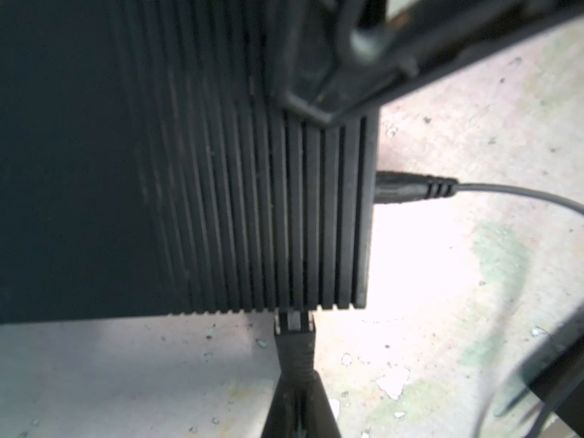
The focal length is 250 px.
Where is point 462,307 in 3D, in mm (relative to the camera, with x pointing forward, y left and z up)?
(95, -69, -34)

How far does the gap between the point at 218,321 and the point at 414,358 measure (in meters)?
0.083

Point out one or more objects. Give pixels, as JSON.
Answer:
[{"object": "pwr lead", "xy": [411, 187]}, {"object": "plug", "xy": [294, 324]}]

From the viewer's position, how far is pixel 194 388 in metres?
0.097

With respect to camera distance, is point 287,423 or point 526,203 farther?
point 526,203

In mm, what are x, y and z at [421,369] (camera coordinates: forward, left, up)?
(102, -57, -62)

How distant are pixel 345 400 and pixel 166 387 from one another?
0.248 ft

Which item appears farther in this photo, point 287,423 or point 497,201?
point 497,201

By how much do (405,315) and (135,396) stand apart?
0.113 metres

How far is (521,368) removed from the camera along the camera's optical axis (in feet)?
0.342

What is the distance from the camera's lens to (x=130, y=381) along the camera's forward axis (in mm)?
95

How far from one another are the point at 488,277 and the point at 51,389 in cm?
17.6

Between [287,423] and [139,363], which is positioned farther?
[139,363]

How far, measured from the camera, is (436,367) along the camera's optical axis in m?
0.102

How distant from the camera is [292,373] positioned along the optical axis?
77mm

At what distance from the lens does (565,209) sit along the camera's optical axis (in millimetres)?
87

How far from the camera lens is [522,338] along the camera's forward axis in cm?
10.1

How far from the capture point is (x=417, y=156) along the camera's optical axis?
8.0cm
